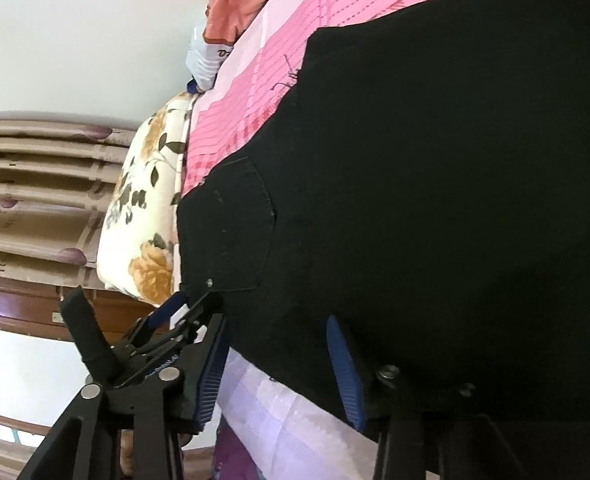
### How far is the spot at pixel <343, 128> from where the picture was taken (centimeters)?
I'd say 13.6 cm.

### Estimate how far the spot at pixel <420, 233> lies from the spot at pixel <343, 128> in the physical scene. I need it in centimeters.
About 6.9 cm, straight-line.

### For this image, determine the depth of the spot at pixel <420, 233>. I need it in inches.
It's roughly 4.1 in from the lens.

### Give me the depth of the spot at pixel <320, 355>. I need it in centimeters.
About 13.9 cm from the camera.

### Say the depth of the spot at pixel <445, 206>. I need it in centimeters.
9.6 cm.

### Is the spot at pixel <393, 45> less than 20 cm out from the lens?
Yes

